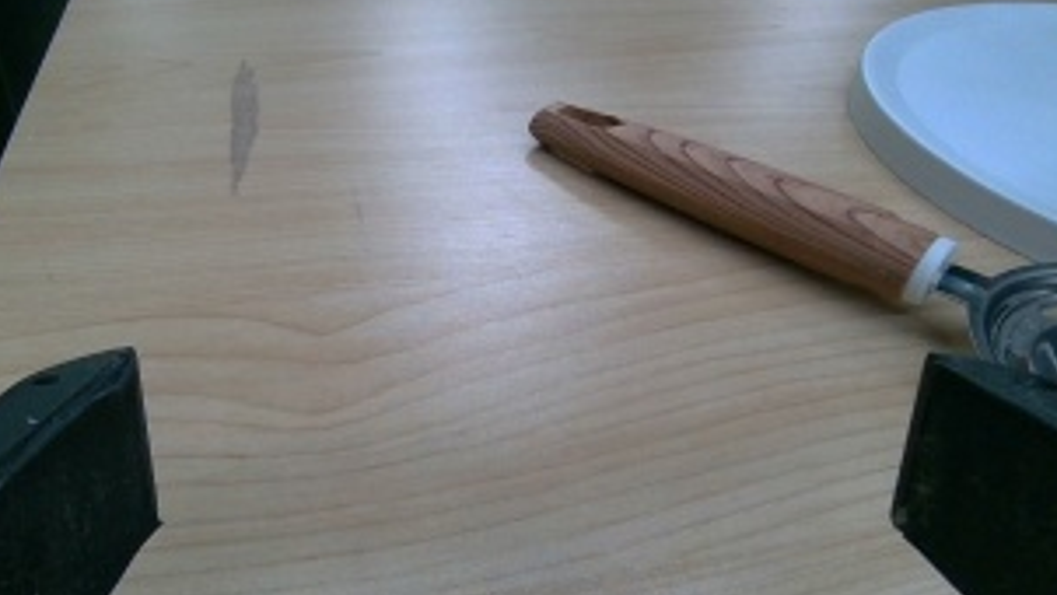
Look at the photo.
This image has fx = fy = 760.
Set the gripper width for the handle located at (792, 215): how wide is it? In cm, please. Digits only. 1.9
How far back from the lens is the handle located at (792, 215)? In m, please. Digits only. 0.191
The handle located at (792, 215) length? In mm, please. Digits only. 120
